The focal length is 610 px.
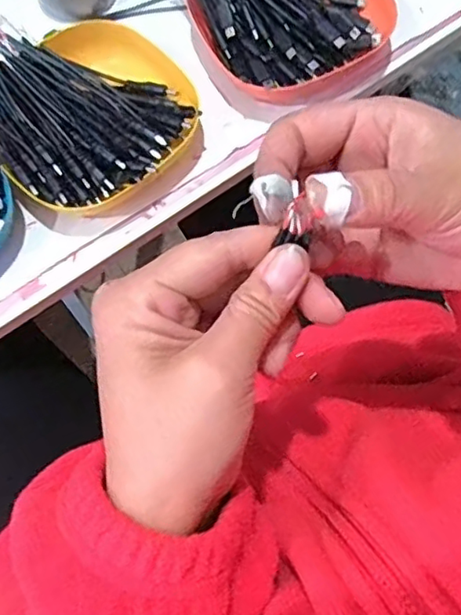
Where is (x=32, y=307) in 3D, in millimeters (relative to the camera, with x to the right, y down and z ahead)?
(-131, 0, 402)

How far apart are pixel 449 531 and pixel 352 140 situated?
15.7 centimetres

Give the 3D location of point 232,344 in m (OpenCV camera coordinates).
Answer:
(0.001, 0.013, 0.210)

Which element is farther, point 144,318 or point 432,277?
point 432,277

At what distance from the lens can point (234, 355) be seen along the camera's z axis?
8.25 inches

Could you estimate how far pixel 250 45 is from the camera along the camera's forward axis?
428 mm

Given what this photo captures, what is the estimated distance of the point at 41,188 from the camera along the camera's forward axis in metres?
0.399

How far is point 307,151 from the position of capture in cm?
24.4

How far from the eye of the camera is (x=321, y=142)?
24.3 centimetres

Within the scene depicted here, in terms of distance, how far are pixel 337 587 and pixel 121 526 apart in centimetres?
8.6

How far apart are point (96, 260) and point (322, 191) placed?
23.8 cm

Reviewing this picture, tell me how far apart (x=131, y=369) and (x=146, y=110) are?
0.892ft

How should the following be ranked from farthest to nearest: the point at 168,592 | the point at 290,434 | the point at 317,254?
the point at 290,434 > the point at 317,254 > the point at 168,592

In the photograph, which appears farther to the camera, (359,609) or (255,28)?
(255,28)

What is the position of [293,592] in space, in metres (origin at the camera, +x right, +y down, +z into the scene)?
(0.025, 0.112, 0.236)

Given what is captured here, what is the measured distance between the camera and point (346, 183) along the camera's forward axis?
0.693 feet

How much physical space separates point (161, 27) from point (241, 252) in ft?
1.078

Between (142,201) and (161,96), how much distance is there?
0.255 ft

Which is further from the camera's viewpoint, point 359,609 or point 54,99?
point 54,99

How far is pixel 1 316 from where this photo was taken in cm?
40.1

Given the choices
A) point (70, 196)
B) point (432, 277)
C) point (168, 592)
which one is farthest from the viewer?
point (70, 196)

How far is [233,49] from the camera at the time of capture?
0.430 m

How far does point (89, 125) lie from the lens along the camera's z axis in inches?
16.26
